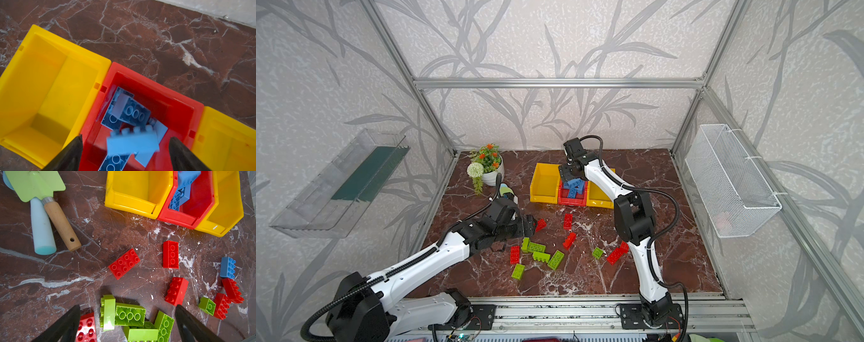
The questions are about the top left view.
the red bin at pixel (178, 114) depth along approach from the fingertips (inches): 1.9
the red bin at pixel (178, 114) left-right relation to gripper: right
